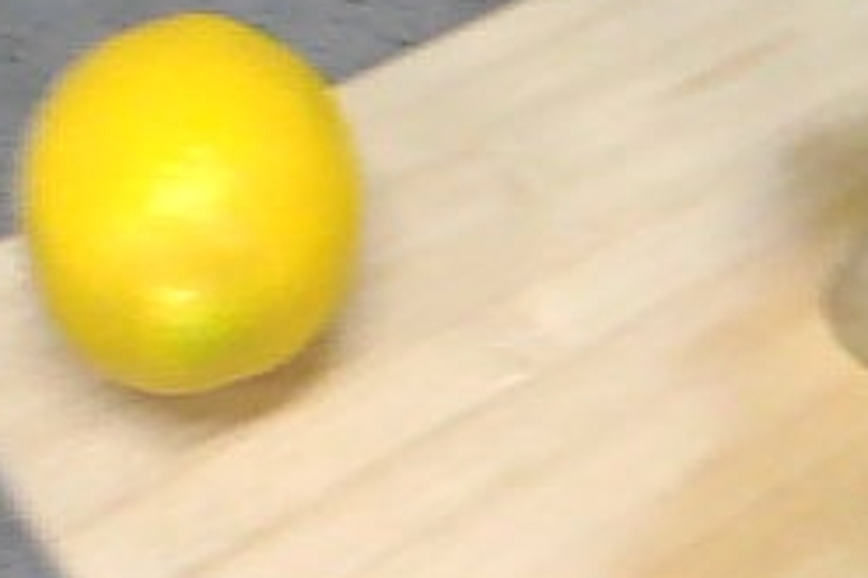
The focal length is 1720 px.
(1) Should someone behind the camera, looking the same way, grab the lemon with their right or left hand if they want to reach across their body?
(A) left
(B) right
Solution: (B) right
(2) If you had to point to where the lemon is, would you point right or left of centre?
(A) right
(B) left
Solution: (B) left
